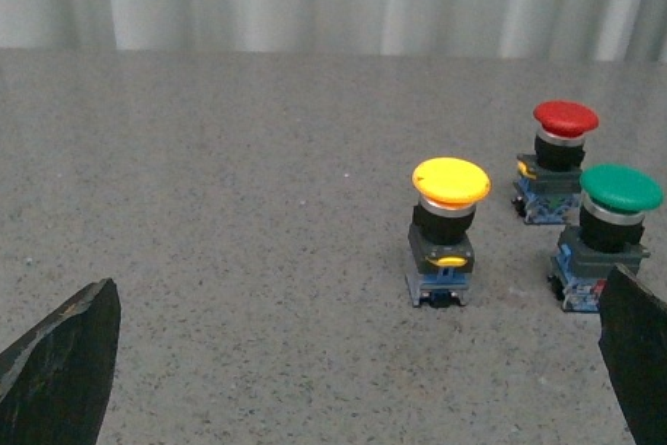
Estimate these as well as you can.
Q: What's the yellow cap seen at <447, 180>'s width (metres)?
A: 0.038 metres
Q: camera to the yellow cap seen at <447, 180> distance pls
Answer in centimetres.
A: 29.0 centimetres
